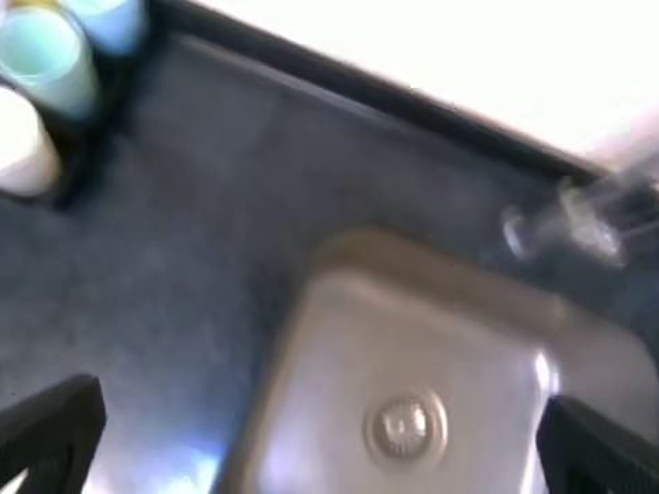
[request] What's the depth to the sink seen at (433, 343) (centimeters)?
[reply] 46.4
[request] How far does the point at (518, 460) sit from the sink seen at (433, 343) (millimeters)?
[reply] 138
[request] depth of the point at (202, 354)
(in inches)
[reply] 16.7
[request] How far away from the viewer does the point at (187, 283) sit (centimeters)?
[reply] 44.1
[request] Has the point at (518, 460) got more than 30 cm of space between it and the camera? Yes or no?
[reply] yes
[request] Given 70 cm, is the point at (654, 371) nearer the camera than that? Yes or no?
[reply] yes
